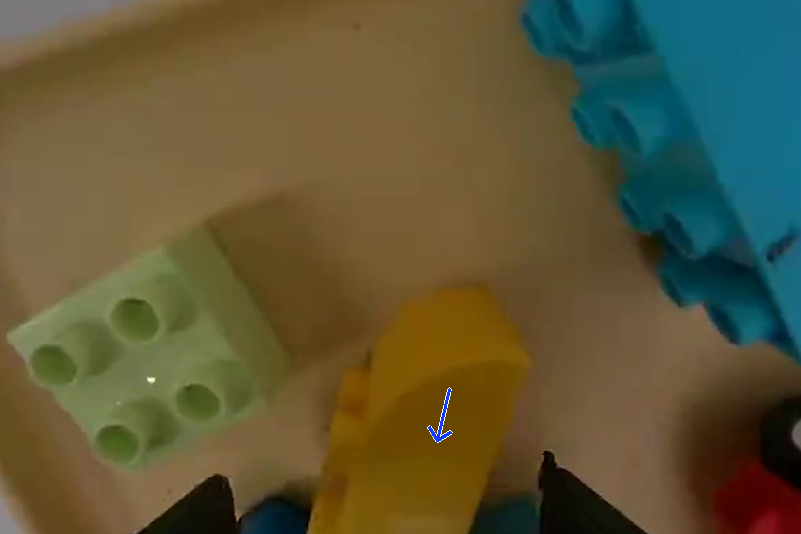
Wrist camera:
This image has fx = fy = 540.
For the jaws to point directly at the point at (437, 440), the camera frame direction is up.
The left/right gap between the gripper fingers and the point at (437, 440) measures 0.007 m to the right.
